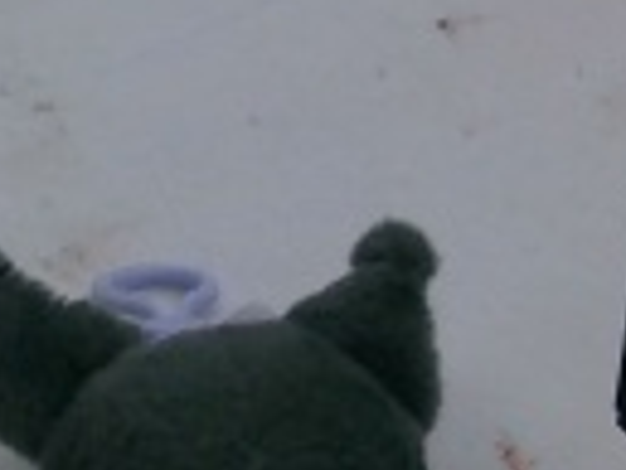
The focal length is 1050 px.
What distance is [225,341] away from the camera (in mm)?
166

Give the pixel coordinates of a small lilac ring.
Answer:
(157, 288)

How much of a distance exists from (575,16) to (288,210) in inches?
4.25

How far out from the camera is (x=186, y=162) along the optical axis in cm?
26.0

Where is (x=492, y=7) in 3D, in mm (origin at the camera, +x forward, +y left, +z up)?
(303, -50, 65)

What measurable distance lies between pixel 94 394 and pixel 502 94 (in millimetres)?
156

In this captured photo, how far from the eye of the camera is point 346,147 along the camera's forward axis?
0.26m

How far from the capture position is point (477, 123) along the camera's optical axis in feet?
0.89

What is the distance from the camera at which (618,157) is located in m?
0.26

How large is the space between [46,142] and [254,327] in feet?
0.38

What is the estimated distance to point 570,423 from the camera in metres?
0.21

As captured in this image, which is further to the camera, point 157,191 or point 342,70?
point 342,70

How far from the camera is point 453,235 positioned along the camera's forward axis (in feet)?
0.81

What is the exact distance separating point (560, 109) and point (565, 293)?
0.196 ft

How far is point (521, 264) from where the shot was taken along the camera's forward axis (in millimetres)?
240

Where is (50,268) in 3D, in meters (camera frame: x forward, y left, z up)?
(0.236, 0.060, -0.008)

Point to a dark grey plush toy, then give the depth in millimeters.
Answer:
[245,467], 148 millimeters

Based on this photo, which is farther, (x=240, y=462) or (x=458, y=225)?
(x=458, y=225)

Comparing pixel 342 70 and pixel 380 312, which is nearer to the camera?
pixel 380 312
